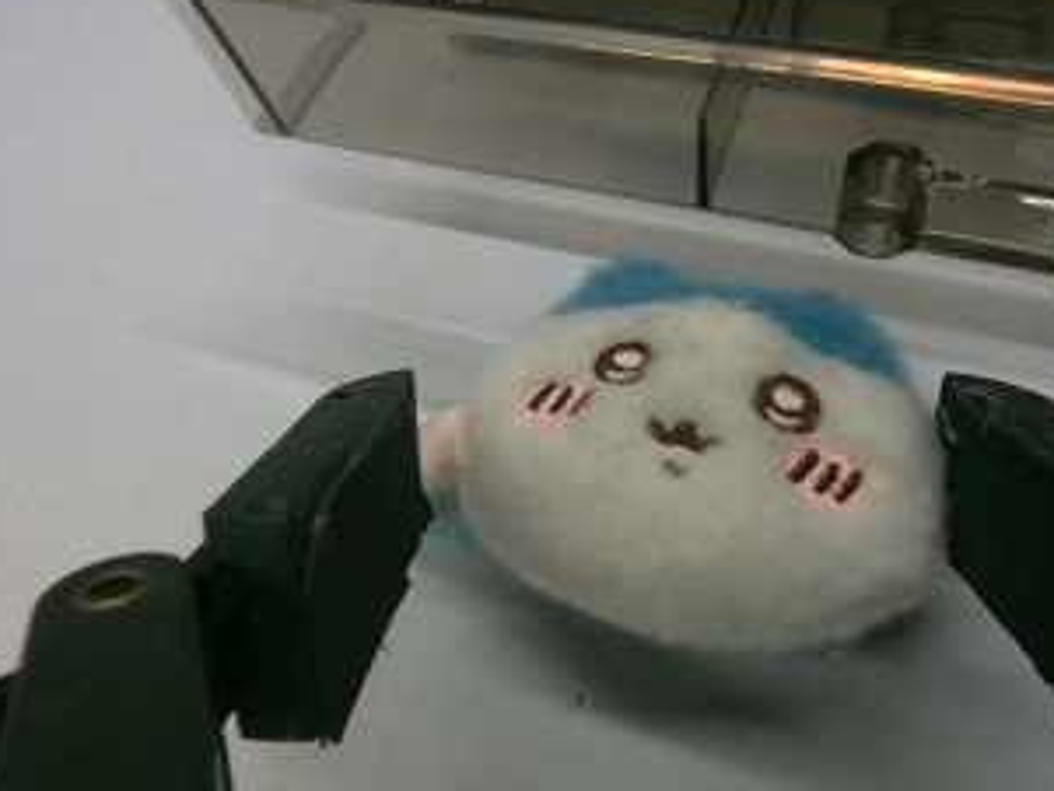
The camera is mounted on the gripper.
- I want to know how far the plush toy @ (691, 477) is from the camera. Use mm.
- around 88 mm
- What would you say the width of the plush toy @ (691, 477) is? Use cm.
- around 5.4 cm
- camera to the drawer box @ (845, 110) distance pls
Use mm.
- around 86 mm
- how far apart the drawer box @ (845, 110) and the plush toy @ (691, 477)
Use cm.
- around 4.5 cm
